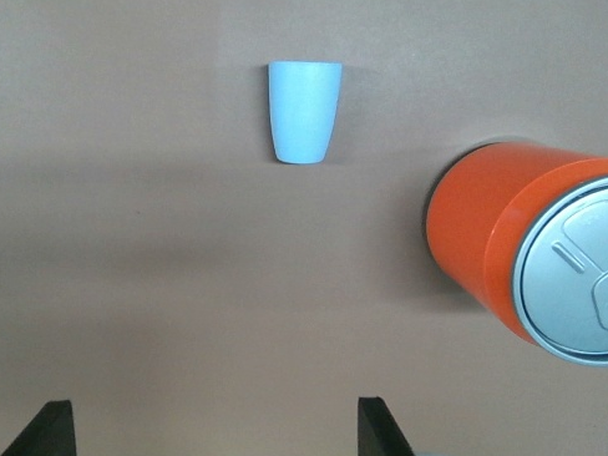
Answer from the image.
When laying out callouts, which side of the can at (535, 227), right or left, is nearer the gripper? left
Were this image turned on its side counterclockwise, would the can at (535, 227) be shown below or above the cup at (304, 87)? above
